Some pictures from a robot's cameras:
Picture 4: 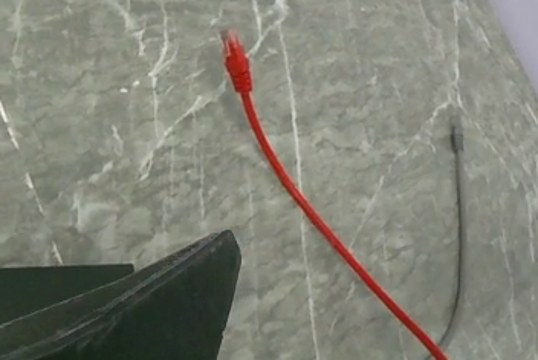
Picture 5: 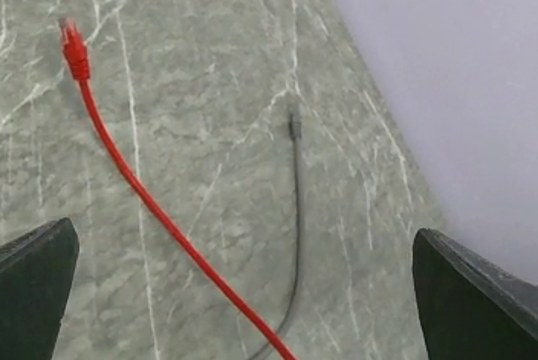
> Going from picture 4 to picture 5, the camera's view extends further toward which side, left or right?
Right
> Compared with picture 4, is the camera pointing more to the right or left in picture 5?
Right
